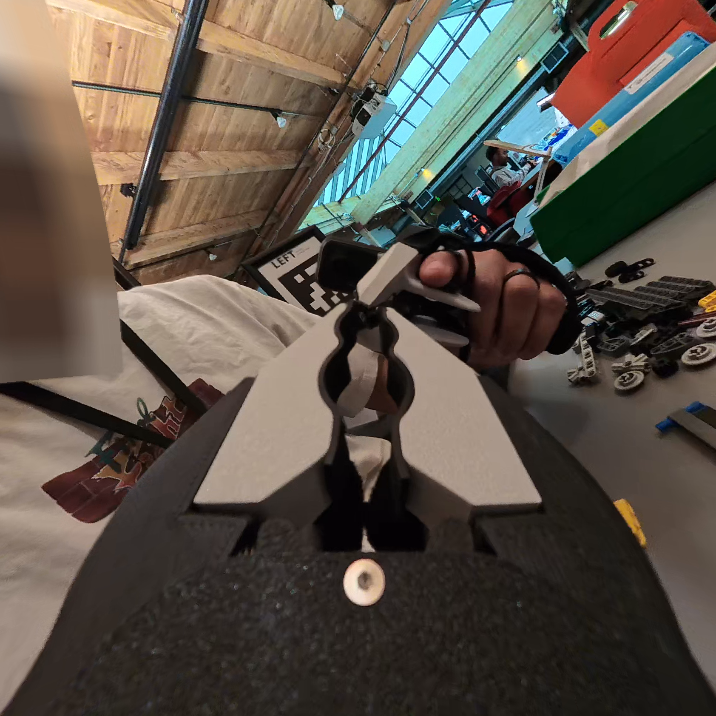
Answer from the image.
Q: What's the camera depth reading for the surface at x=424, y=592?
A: 4.9 cm.
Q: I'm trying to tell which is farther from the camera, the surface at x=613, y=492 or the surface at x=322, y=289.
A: The surface at x=322, y=289.
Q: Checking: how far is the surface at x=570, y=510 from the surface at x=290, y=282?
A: 82.2 cm.
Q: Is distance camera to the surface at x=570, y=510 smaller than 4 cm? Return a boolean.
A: False
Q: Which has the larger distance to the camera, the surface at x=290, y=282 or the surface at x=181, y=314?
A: The surface at x=290, y=282.
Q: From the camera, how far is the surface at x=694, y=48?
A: 78.6 cm.
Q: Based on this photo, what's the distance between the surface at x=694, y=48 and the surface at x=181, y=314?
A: 131.3 cm.
